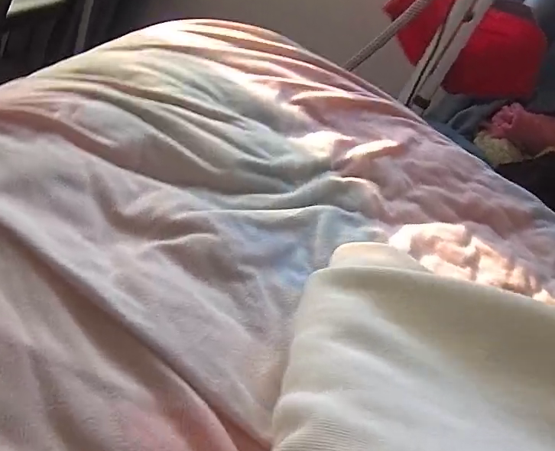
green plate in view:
no
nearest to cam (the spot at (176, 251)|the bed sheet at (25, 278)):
the bed sheet at (25, 278)
